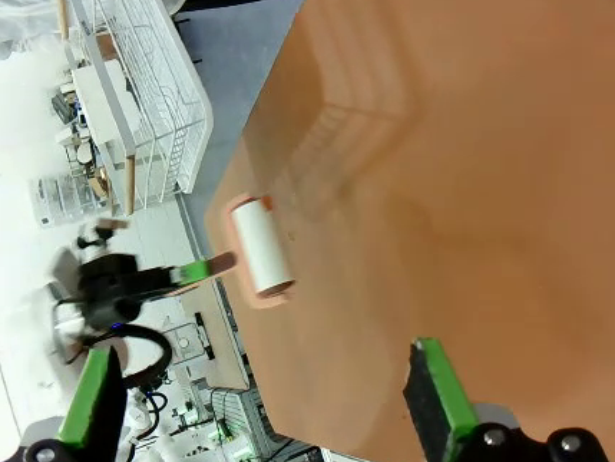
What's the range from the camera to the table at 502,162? 0.394 m, roughly.
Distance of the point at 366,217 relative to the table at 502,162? I get 0.248 m.
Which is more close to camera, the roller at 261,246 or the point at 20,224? Pretty sure it's the roller at 261,246.
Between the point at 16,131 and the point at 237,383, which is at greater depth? the point at 16,131
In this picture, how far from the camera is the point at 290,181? Its depth is about 0.832 m.
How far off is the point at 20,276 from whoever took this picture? Somewhere near 4.427 m.
